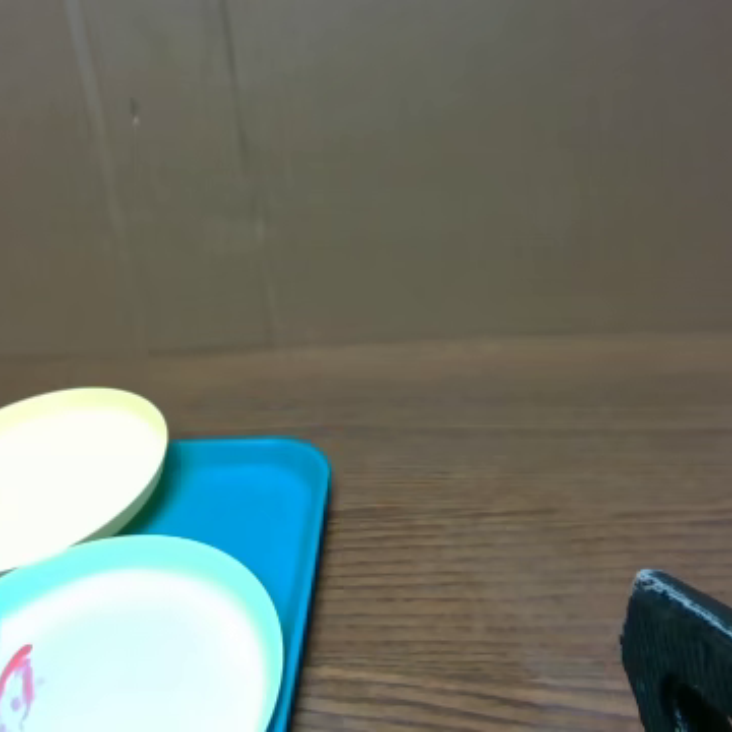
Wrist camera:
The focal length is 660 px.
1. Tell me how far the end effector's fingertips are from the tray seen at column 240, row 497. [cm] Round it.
34 cm
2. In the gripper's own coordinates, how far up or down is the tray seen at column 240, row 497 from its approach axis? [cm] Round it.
down by 19 cm
